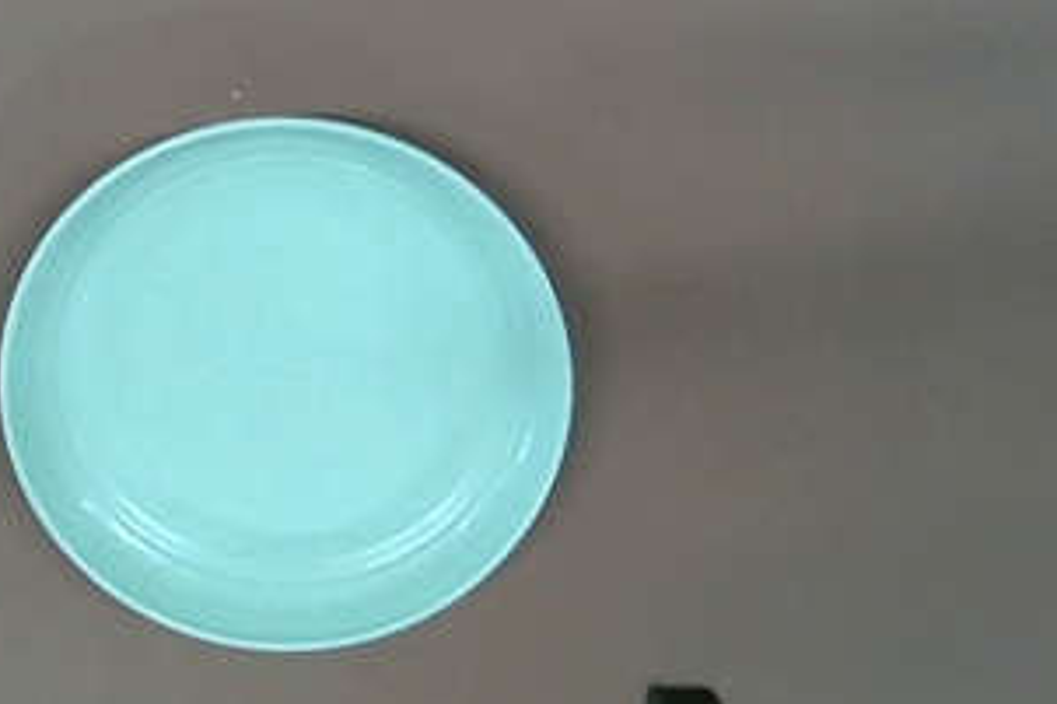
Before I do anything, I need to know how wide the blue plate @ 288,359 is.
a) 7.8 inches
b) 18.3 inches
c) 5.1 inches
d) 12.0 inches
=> a) 7.8 inches
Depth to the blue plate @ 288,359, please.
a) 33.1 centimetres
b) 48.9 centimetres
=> b) 48.9 centimetres
